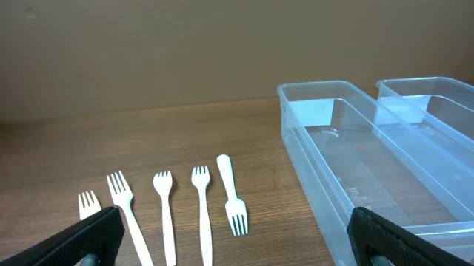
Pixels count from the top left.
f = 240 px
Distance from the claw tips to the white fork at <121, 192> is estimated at 12.5 in.
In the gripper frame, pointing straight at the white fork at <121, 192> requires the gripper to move down.
